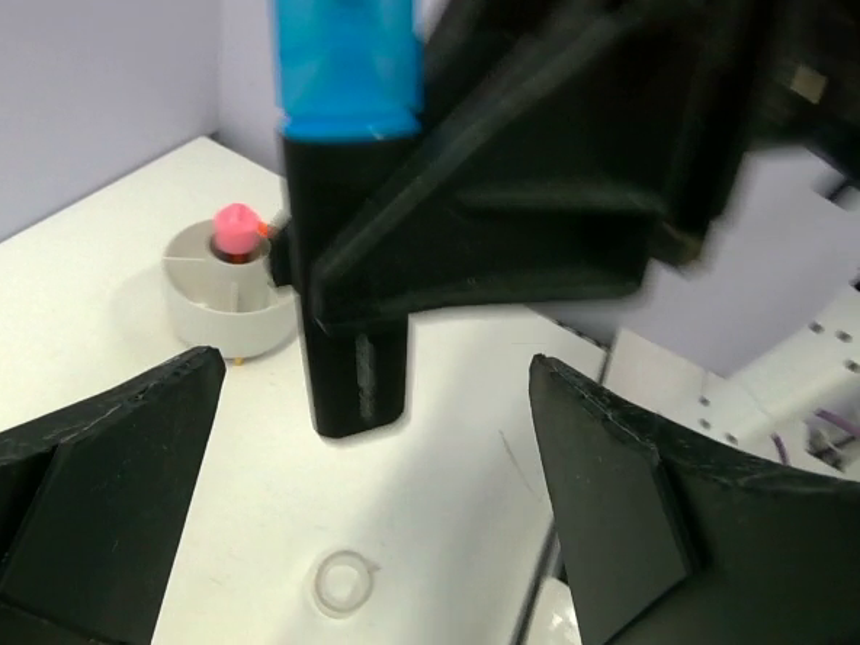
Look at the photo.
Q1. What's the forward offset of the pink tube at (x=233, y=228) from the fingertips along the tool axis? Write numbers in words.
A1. Thirteen inches

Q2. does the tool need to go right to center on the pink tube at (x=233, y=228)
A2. No

